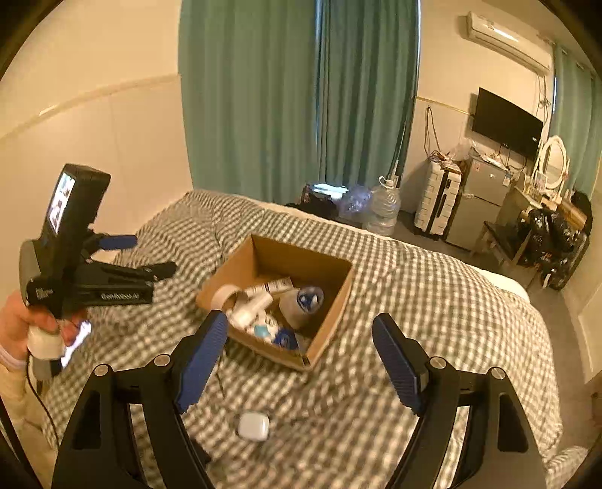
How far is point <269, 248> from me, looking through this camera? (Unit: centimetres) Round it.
48

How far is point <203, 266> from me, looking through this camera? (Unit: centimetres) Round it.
51

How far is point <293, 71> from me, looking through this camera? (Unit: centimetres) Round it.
142

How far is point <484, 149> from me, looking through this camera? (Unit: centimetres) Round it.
145

